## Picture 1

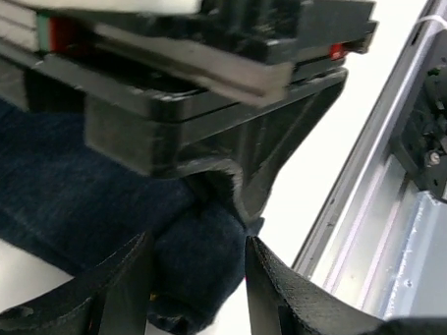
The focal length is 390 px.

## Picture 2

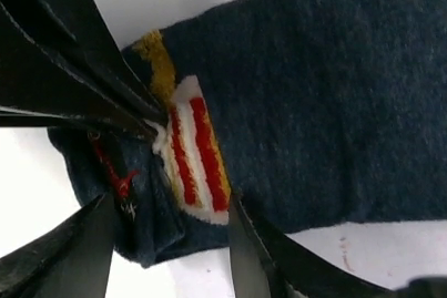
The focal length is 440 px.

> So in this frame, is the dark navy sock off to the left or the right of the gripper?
Right
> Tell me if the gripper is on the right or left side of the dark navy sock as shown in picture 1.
Right
